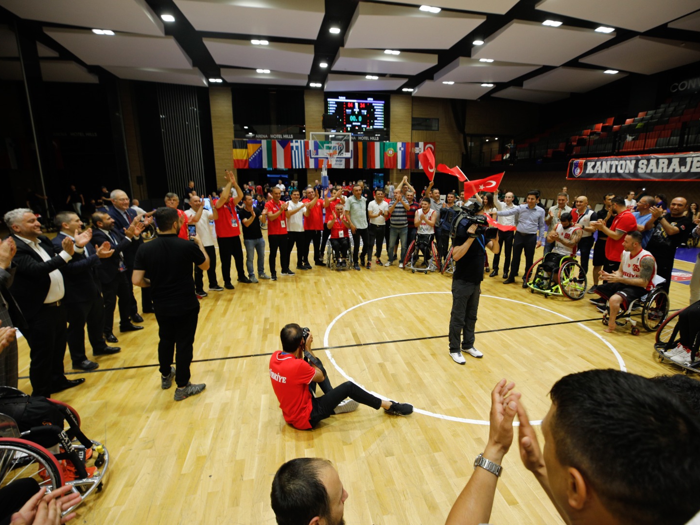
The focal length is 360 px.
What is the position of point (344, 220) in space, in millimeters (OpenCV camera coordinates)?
(-112, -893, 7576)

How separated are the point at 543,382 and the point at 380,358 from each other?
5.44 feet

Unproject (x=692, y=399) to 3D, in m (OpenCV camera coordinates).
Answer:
(1.42, 0.57, 1.41)

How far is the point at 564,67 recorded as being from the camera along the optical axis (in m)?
11.5

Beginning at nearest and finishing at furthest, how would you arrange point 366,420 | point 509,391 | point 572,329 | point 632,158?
1. point 509,391
2. point 366,420
3. point 572,329
4. point 632,158

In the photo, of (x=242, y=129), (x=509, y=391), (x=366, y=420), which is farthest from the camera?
(x=242, y=129)

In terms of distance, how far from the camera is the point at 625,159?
11.0 meters

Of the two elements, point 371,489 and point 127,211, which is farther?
point 127,211

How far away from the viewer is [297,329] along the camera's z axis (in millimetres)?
2744

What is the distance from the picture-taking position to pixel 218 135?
15.1m

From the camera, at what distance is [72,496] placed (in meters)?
1.50

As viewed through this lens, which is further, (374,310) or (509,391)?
(374,310)

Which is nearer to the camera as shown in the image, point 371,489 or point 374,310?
point 371,489

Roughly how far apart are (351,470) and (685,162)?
40.3 feet

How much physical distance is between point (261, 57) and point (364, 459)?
1153 cm

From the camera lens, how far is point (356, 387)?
2.88 meters

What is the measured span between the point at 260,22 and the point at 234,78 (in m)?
5.62

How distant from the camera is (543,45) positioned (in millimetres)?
9143

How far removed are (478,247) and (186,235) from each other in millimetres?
4573

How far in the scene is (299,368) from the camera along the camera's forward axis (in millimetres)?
2662

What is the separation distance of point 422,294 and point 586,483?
559cm

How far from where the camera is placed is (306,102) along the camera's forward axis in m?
15.5

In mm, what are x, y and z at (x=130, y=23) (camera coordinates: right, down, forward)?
(-4761, -5192, 7936)
